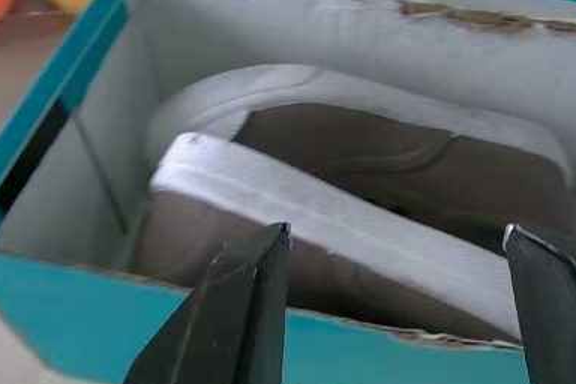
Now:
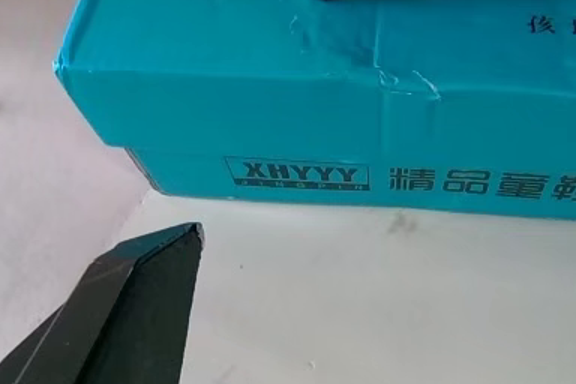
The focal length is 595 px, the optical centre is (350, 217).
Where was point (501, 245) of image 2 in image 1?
out of view
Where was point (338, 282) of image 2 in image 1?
out of view
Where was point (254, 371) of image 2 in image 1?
out of view
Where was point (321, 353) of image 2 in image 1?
out of view
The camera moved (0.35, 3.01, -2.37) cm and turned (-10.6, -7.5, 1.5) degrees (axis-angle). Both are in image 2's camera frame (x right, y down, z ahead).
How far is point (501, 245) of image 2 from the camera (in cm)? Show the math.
Match in image 1: out of view, so can't triangulate
Estimated depth ≈ 22.1 cm
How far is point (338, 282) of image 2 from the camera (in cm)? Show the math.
Match in image 1: out of view, so can't triangulate
Estimated depth ≈ 22.0 cm
